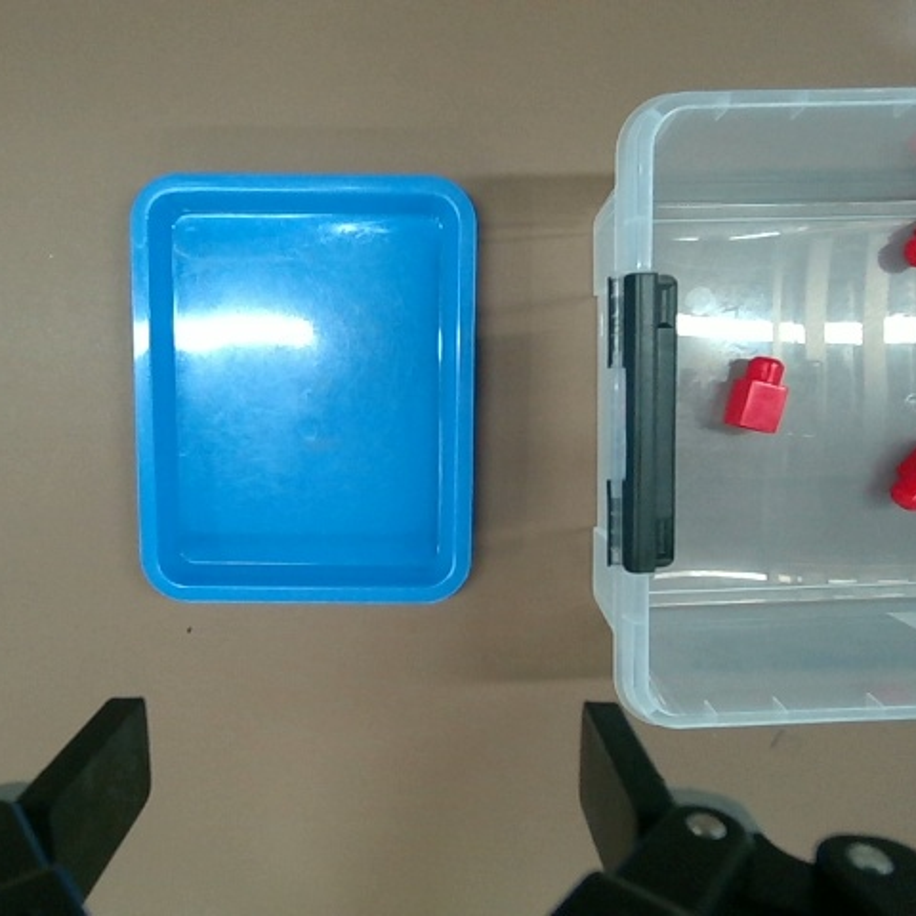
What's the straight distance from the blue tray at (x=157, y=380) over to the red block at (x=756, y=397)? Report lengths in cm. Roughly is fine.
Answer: 47 cm
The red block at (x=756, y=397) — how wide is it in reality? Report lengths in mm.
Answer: 41 mm
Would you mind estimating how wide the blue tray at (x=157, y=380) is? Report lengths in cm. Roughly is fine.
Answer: 27 cm
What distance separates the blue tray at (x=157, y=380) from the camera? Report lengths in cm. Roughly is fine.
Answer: 58 cm
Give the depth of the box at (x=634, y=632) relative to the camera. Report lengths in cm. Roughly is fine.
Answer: 46 cm
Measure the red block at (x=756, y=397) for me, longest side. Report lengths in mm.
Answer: 59 mm
